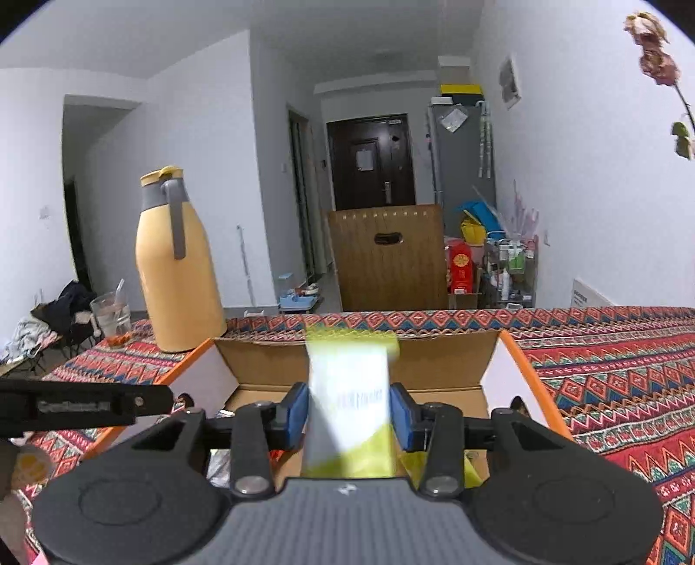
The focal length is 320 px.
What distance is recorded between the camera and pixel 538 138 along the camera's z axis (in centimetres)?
136.8

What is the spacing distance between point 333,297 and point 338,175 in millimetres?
2235

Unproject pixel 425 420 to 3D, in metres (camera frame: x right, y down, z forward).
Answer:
(0.024, 0.034, 0.096)

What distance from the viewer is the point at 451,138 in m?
2.463

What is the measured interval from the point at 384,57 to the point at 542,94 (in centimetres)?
274.9

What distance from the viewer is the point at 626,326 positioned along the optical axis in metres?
0.399

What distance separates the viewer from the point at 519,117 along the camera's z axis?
5.186 feet

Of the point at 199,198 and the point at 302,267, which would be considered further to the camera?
the point at 302,267

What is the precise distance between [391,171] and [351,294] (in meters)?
3.842

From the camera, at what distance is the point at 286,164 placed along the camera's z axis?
303.0cm

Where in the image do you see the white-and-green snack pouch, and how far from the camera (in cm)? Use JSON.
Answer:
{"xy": [349, 393], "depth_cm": 12.4}

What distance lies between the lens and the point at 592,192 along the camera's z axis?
94.0 cm

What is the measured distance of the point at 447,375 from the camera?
32.8 centimetres

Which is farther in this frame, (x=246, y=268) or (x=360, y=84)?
(x=360, y=84)

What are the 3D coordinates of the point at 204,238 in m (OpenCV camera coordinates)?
(-0.249, -0.131, 0.511)

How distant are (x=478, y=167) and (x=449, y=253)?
134.3 cm

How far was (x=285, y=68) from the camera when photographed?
279.6 centimetres

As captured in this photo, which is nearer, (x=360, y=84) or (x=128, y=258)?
(x=128, y=258)
